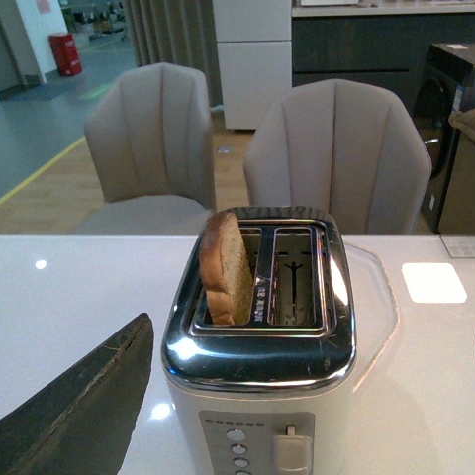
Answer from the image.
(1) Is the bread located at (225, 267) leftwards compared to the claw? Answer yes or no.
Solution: yes
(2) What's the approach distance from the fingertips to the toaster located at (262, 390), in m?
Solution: 0.106
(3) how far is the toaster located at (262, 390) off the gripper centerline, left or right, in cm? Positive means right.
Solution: -2.2
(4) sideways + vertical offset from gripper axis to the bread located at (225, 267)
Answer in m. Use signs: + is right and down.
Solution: (-0.056, 0.114)
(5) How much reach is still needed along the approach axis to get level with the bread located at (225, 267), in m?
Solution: 0.199
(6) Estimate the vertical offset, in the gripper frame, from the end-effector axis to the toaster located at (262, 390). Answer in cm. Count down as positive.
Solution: 15.2
